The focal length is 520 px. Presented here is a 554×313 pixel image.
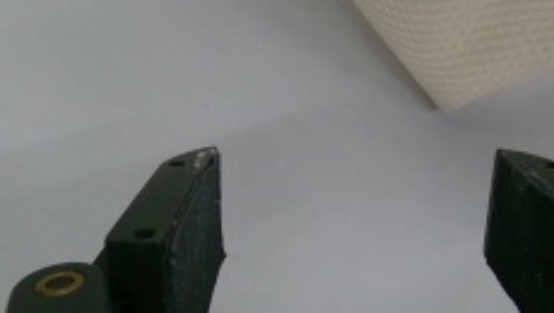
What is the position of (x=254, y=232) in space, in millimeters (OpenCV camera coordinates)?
(-7, 22, 154)

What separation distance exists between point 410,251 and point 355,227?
2.1 centimetres

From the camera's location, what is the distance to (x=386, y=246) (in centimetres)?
16.6

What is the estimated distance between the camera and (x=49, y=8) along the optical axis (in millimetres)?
165

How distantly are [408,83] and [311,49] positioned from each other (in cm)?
4.0

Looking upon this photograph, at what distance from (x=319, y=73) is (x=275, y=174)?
45 millimetres

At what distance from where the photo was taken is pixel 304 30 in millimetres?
195

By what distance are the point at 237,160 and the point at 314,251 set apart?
3.7 centimetres

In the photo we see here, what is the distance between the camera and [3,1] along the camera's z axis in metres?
0.161

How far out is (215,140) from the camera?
16.3 cm

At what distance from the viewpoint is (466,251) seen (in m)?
0.175

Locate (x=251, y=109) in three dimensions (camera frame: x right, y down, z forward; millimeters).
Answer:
(-8, -15, 172)

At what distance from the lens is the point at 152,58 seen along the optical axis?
0.169m

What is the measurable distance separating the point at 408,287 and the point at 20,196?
0.114 m

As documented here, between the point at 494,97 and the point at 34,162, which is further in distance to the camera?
the point at 494,97

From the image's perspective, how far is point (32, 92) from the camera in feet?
0.497

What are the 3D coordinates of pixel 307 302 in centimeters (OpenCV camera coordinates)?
(0.9, 4.2, 15.0)

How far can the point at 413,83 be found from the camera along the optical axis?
20.1 centimetres

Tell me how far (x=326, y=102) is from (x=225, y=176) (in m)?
0.049
